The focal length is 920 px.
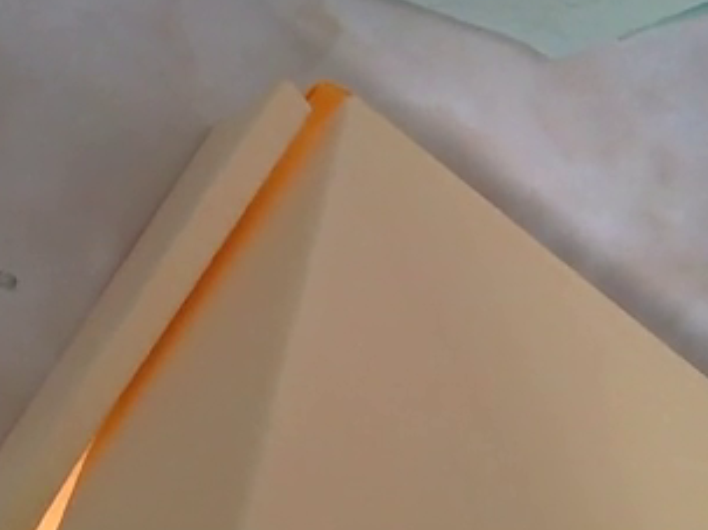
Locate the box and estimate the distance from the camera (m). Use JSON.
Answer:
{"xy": [419, 519], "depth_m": 0.097}

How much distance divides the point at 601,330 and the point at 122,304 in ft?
0.224

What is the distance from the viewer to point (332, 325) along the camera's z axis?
0.336ft

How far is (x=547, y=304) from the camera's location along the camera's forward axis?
131mm

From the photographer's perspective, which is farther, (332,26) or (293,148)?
(332,26)

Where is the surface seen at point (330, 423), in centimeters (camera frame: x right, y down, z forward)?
(-0.3, 1.6, 9.6)

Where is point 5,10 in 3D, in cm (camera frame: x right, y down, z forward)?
(-5.7, -4.2, 14.4)

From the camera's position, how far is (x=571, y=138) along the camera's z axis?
0.638 ft

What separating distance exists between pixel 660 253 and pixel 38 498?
142mm

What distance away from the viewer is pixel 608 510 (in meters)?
0.118

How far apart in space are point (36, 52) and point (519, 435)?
0.097 metres

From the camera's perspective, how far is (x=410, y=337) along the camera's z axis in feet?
0.359

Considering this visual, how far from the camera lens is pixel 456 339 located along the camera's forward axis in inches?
4.50

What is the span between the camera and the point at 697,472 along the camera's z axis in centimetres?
13.7

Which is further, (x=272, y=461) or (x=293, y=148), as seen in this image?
(x=293, y=148)

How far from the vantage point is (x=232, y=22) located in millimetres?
161

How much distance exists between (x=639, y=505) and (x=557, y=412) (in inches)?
0.64
